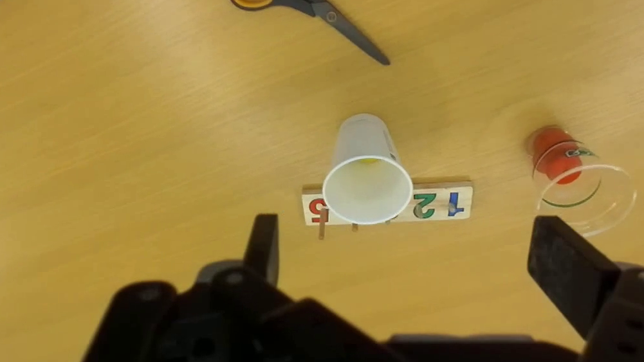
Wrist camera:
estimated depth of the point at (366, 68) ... 510 millimeters.
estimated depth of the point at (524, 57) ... 495 millimeters.
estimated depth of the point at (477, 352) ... 94 millimeters.
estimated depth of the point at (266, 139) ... 570 millimeters.
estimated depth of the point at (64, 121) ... 567 millimeters.
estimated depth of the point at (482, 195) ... 611 millimeters.
